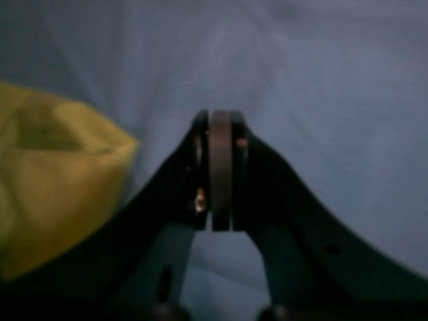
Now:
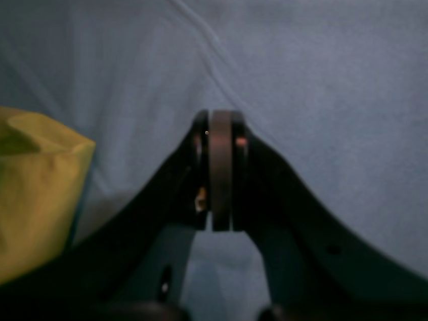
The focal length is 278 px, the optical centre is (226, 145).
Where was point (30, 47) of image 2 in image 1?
[79, 33]
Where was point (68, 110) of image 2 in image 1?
[114, 104]
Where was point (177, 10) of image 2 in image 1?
[239, 10]
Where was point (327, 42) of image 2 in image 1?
[405, 63]
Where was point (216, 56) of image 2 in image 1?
[278, 65]
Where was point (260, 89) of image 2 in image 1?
[325, 108]
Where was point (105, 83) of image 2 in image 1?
[155, 81]
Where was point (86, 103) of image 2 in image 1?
[133, 100]
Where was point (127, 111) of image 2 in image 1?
[177, 113]
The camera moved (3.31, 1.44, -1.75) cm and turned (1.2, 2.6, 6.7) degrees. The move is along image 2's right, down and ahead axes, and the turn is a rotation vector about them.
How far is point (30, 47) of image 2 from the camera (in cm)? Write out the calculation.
Match in image 1: (79, 33)
Lens distortion: small
Without the rotation = (79, 33) rotated by (-1.2, -2.6, -6.7) degrees = (52, 56)
Shift in x = 52 − 30 = 22 px
Pixels from centre = 52 − 226 = -174 px
Depth = (focal length × move right − pixels from centre × move ahead) / shift = (278 × 3.31 − (-174) × (-1.75)) / 22 = (920.18 − 304.5) / 22 = 615.68 / 22 = 28.0 cm
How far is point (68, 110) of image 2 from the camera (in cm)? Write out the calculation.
Match in image 1: (114, 104)
Lens distortion: small
Without the rotation = (114, 104) rotated by (-1.2, -2.6, -6.7) degrees = (96, 123)
Shift in x = 96 − 68 = 28 px
Pixels from centre = 96 − 226 = -130 px
Depth = (focal length × move right − pixels from centre × move ahead) / shift = (278 × 3.31 − (-130) × (-1.75)) / 28 = (920.18 − 227.5) / 28 = 692.68 / 28 = 24.7 cm
